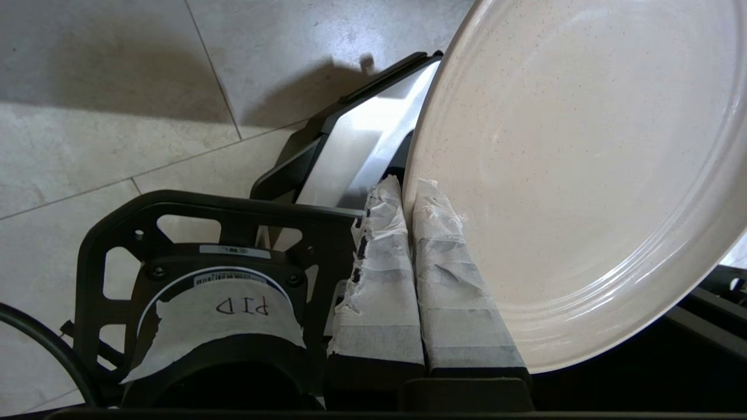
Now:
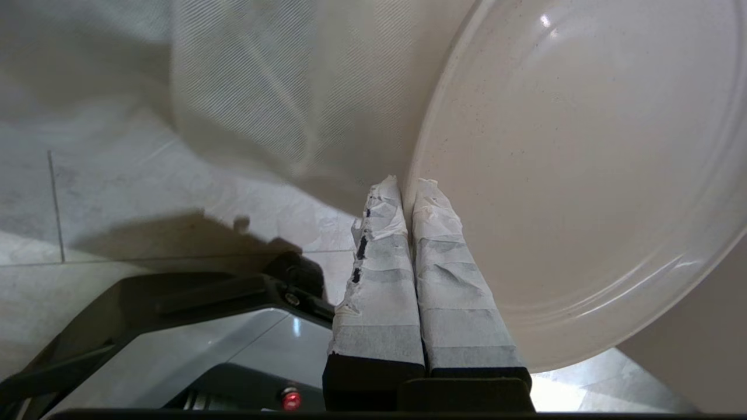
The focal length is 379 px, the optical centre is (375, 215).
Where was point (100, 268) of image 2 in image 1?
[269, 138]
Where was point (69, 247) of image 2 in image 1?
[241, 124]
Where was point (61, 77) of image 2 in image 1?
out of view
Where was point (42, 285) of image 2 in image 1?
[234, 166]
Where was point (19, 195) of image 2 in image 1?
[192, 82]
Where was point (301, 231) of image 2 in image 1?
hidden
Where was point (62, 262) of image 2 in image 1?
[240, 140]
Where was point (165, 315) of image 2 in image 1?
[353, 98]
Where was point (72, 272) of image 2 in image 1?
[250, 148]
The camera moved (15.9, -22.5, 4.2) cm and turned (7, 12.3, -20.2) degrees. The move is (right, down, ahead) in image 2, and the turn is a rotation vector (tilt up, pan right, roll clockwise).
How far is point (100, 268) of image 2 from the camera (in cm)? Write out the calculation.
Match in image 1: (269, 138)
Lens distortion: small
With the camera's turn undone = (269, 138) rotated by (-7, -12.3, 20.2) degrees = (208, 132)
Disparity in y = 132 − 268 = -136 px
Pixels from centre = 132 − 215 = -83 px
Depth = (focal length × move down − pixels from centre × move ahead) / disparity = (379 × (-22.5) − (-83) × 4.2) / (-136) = (-8527.5 − (-348.6)) / (-136) = -8178.9 / (-136) = 60.1 cm
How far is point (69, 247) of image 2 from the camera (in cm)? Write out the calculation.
Match in image 1: (241, 124)
Lens distortion: small
With the camera's turn undone = (241, 124) rotated by (-7, -12.3, 20.2) degrees = (184, 107)
Disparity in y = 107 − 247 = -140 px
Pixels from centre = 107 − 215 = -108 px
Depth = (focal length × move down − pixels from centre × move ahead) / disparity = (379 × (-22.5) − (-108) × 4.2) / (-140) = (-8527.5 − (-453.6)) / (-140) = -8073.9 / (-140) = 57.7 cm
